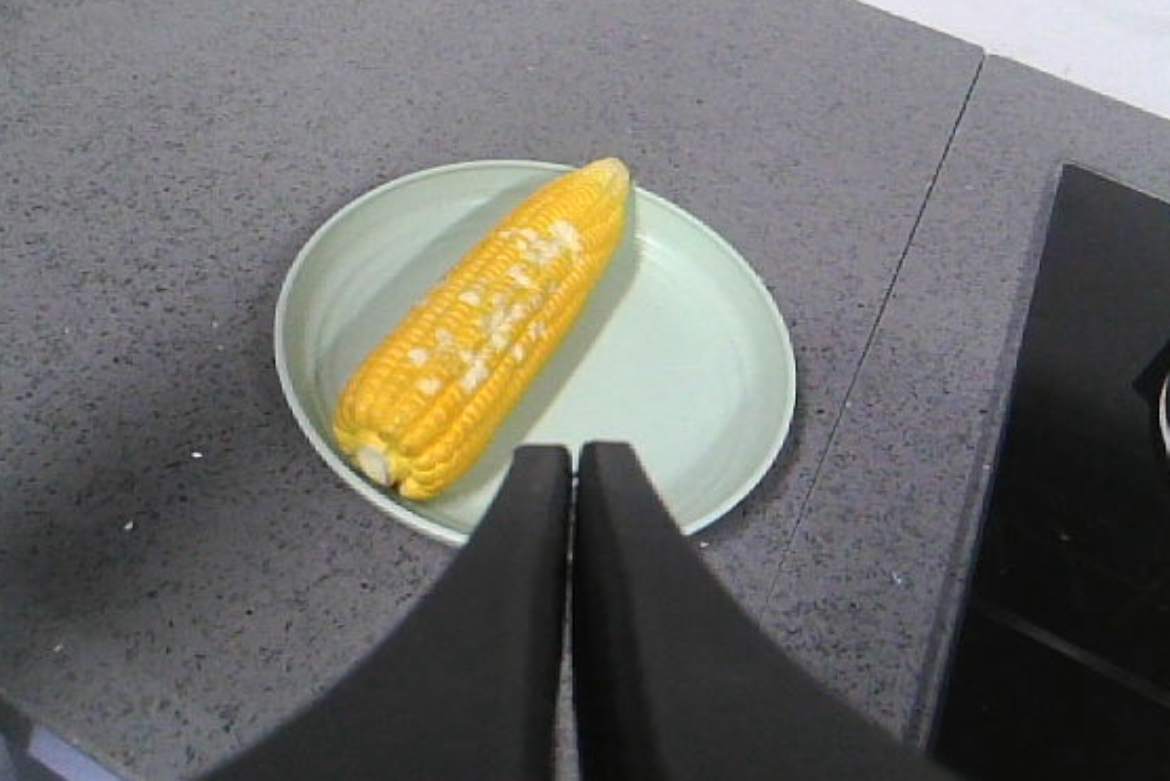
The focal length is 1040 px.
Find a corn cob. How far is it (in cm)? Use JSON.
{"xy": [421, 409], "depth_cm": 33.4}
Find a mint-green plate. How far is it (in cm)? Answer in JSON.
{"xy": [674, 365], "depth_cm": 42.3}
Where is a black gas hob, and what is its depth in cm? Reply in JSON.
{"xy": [1099, 672], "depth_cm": 35.8}
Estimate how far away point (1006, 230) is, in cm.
54.0
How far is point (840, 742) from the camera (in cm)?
6.8
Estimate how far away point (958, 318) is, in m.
0.483
